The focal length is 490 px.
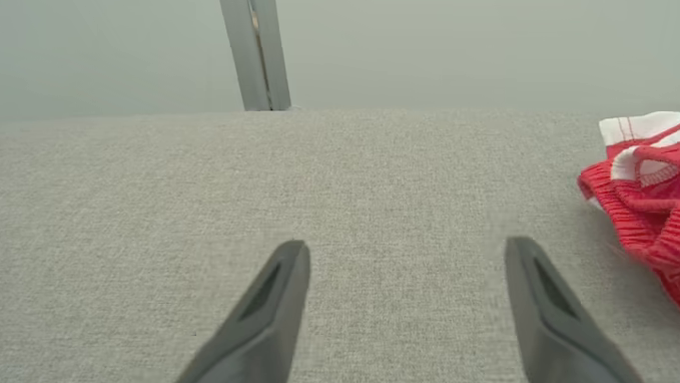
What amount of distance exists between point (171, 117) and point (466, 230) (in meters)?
0.31

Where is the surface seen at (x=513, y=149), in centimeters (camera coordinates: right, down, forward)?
(12.8, -3.0, 35.8)

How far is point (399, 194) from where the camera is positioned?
314 mm

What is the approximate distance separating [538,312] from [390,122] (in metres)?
0.35

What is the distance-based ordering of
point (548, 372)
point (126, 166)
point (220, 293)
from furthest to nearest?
point (126, 166) → point (220, 293) → point (548, 372)

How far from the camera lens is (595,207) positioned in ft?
0.95

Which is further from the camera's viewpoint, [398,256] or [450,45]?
[450,45]

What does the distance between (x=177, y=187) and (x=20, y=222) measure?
0.314 ft

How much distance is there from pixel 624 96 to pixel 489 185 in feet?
1.77

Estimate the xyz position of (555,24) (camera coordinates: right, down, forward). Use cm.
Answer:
(30.1, -23.3, 67.7)

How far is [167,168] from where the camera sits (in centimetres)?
36.9

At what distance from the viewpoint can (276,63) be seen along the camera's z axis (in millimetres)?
756

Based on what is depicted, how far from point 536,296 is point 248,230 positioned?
0.23 meters

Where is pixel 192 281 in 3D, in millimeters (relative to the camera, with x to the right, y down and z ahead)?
(-75, 47, 263)

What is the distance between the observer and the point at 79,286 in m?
0.27

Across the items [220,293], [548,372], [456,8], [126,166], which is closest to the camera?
[548,372]

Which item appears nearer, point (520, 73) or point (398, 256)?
point (398, 256)

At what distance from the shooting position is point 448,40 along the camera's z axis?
2.322ft

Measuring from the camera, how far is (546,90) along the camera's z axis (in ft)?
2.39

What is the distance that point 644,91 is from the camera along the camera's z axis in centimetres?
71.0

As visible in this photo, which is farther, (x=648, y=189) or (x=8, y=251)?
(x=8, y=251)

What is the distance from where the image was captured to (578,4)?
660 millimetres

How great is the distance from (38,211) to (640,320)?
356 millimetres
